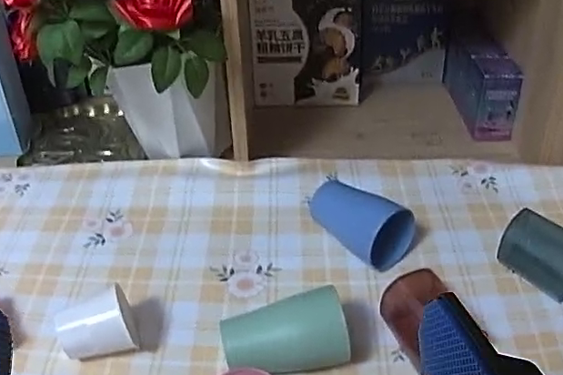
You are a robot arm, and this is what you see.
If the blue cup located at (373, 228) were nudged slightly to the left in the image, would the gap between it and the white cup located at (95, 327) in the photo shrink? Yes
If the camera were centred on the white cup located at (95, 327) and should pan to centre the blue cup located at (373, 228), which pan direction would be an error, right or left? Left
